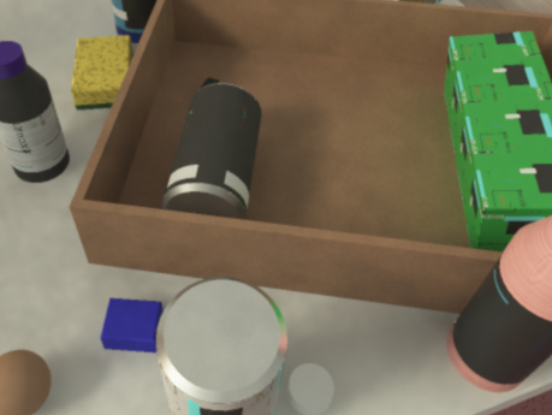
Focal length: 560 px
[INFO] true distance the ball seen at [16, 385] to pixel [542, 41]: 22 inches
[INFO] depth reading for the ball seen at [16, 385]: 13 inches
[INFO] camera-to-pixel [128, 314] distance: 15 inches
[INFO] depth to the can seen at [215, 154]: 17 inches
